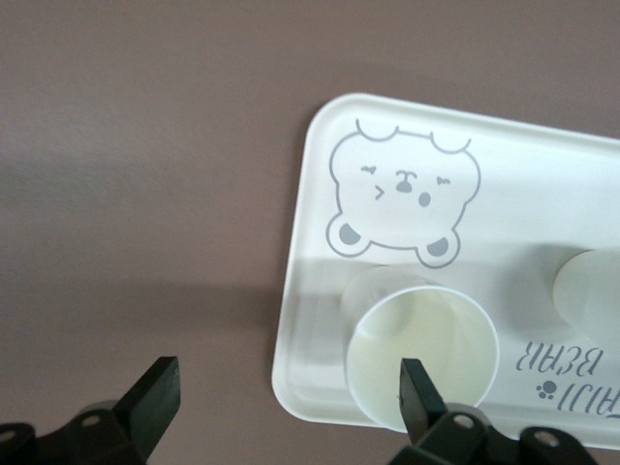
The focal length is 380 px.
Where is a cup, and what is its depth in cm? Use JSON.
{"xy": [586, 286], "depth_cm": 23.8}
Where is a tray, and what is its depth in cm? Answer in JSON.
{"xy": [509, 198], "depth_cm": 25.7}
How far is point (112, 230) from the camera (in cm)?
24.3
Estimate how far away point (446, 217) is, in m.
0.26
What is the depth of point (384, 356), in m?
0.26
